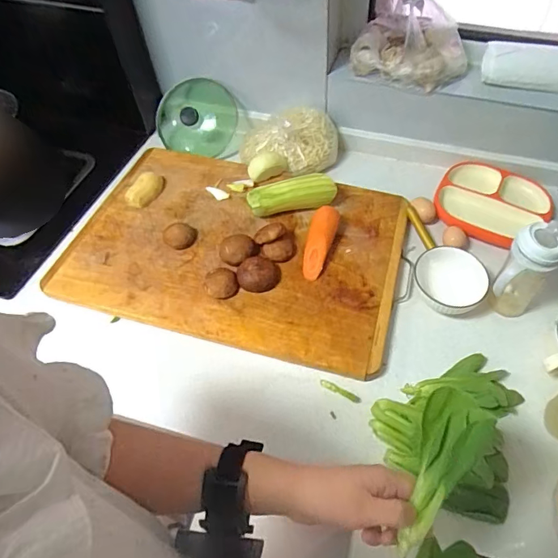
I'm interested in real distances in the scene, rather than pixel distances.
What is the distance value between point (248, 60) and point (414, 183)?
1.907 feet

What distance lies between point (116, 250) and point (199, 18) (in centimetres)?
55.8

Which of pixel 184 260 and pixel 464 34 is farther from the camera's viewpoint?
pixel 464 34

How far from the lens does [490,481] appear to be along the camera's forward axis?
1.723 feet

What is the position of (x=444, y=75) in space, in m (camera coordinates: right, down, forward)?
(0.310, -0.382, 0.757)

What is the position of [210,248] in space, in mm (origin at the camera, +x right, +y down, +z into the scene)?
(-112, -53, 744)

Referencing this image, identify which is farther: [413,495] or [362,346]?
[362,346]

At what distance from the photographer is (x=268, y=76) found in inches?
47.38

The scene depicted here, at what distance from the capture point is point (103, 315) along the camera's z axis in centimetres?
72.5

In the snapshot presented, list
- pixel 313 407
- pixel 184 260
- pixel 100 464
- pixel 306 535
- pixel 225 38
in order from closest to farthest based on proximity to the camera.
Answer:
pixel 100 464 → pixel 313 407 → pixel 184 260 → pixel 225 38 → pixel 306 535

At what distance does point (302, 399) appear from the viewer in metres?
0.633

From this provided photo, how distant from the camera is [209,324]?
26.75 inches

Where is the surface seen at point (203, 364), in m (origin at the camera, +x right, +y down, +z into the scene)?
(-0.109, 0.124, 0.676)

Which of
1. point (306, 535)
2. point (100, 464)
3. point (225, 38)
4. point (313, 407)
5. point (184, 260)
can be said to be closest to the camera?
point (100, 464)

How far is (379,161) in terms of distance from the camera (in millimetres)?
919

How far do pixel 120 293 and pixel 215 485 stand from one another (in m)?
0.421

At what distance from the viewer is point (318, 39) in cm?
97.7

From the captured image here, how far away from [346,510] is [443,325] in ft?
1.269

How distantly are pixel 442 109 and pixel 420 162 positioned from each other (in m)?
0.117

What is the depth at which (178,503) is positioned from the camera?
0.395 m

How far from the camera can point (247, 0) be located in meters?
0.840

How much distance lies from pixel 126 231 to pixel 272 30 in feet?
1.877

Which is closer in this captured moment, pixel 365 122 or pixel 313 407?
pixel 313 407
